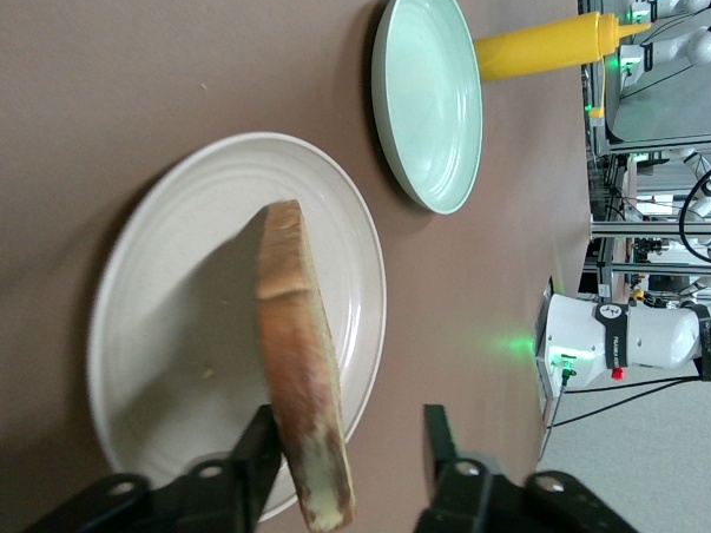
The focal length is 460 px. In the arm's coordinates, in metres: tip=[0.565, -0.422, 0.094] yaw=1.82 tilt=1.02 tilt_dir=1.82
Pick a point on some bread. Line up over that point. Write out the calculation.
Bread: at (301, 428)
Going straight down, the gripper lands at: (186, 380)
Offset right in the image ~ -0.035 m (measured in the arm's xy plane; from this camera angle, the point appears right of the landing spot)
Offset up in the image ~ 0.016 m (measured in the arm's xy plane; from this camera angle, the point appears below the landing spot)
Image right, in the arm's axes = (cos(yaw), sin(yaw)) = (cos(1.82), sin(1.82)) = (-0.247, 0.969)
Image up, in the arm's axes = (-sin(yaw), cos(yaw)) = (-0.969, -0.247)
Move = offset right * image right + offset up * image up = -0.035 * (-0.247, 0.969) + 0.016 * (-0.969, -0.247) = (-0.007, -0.038) m
Goal = tip + move = (0.565, -0.422) + (-0.007, -0.038) = (0.558, -0.460) m
Distance to move = sqrt((-0.007)**2 + (-0.038)**2) = 0.039 m
Lined up to begin with (within 0.02 m)? 0.039 >= 0.02, so no
